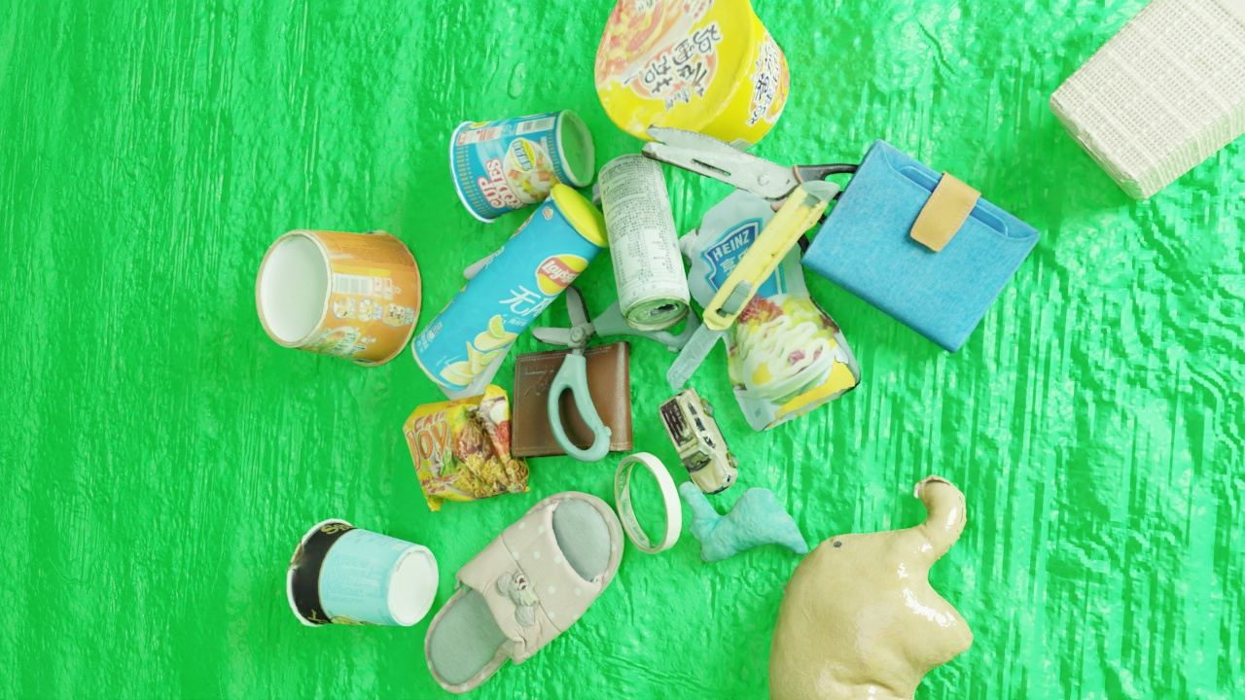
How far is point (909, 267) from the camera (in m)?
0.61
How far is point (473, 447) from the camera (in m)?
0.85
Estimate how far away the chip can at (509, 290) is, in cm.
81.6
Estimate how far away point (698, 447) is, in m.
0.73
